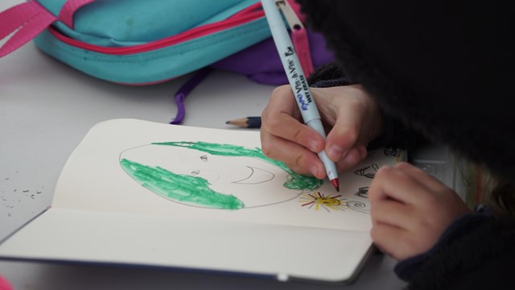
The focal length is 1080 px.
Estimate the camera's range to the white paper page located at [209, 167]. In centimeters, please. 69.6 cm.
Is it the case that the point at [62, 134] lies farther from the camera than the point at [378, 204]? Yes.
Please compute the straight-line distance between the white paper page located at [209, 167] and the point at [62, 134]. In centimeters, please. 15.5 cm.
The point at [35, 26] — depth? In centimeters, please. 89.5 cm.
Tell me the distance from the camera to the point at [461, 179]. In centimeters, please. 68.9 cm.
I'd like to know the distance between the point at [378, 204] and the point at [35, 26]. In centimeters, please. 41.1 cm.
